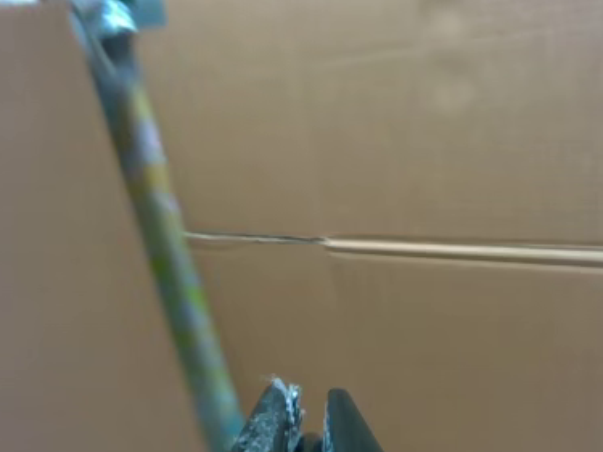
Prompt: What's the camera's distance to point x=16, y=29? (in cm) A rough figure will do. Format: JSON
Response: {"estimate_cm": 51}

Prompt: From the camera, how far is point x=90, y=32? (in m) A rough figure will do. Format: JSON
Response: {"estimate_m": 0.57}

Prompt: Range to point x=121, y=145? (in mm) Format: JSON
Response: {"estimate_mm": 617}

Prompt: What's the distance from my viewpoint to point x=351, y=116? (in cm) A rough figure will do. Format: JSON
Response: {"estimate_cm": 47}

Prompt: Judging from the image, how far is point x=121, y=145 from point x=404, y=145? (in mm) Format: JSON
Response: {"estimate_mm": 342}

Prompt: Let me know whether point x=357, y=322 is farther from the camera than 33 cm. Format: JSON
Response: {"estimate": true}

